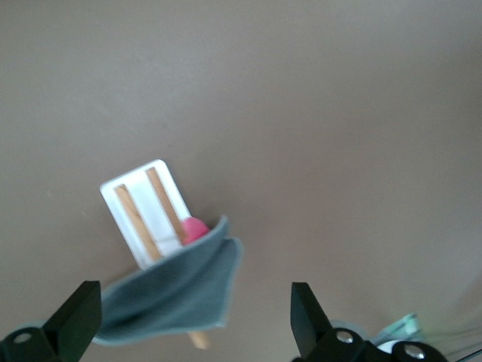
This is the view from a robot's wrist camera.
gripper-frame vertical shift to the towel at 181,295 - 0.120 m down
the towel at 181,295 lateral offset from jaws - 0.037 m to the left
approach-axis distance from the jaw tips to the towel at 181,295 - 0.230 m
